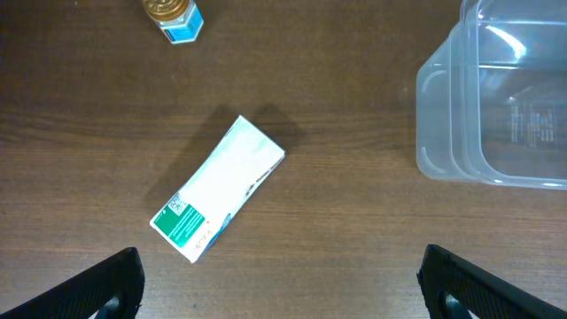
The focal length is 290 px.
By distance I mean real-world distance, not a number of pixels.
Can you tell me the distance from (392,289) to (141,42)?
0.34m

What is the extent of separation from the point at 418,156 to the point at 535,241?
0.13m

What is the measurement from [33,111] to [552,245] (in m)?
0.51

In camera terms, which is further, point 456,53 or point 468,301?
point 456,53

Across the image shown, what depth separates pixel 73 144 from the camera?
0.28m

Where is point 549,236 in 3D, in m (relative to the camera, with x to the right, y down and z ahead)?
(0.242, 0.069, 0.259)

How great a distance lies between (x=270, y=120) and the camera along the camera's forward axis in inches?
10.94

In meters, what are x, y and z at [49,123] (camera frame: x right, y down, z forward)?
(-0.232, -0.036, 0.281)

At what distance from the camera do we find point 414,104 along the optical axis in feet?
0.91

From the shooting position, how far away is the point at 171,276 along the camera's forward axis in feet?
0.85

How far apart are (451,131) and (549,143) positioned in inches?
6.06

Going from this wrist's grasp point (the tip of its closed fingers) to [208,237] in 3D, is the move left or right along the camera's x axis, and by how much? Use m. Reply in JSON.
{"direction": "left", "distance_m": 0.059}

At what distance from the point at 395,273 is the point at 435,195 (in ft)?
0.26

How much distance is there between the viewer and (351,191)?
26.7 cm

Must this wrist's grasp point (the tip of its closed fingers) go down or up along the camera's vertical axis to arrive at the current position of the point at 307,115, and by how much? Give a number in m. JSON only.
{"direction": "up", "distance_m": 0.077}

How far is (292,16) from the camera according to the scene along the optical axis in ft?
0.96

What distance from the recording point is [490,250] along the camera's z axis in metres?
0.26

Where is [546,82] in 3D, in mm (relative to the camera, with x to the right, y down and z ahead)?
(256, -76, 278)

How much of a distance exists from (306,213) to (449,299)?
18.7cm

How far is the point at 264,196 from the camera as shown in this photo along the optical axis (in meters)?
0.27

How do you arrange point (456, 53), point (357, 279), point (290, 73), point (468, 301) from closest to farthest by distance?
point (468, 301) → point (456, 53) → point (357, 279) → point (290, 73)

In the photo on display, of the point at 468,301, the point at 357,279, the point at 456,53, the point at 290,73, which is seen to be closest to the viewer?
the point at 468,301

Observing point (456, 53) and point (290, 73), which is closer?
point (456, 53)

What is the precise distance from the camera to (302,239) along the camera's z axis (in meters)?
0.26

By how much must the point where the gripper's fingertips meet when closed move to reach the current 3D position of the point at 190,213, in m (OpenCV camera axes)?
(-0.075, 0.010, 0.138)

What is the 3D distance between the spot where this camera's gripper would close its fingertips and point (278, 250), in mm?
173

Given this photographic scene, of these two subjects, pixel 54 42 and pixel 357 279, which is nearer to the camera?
pixel 357 279
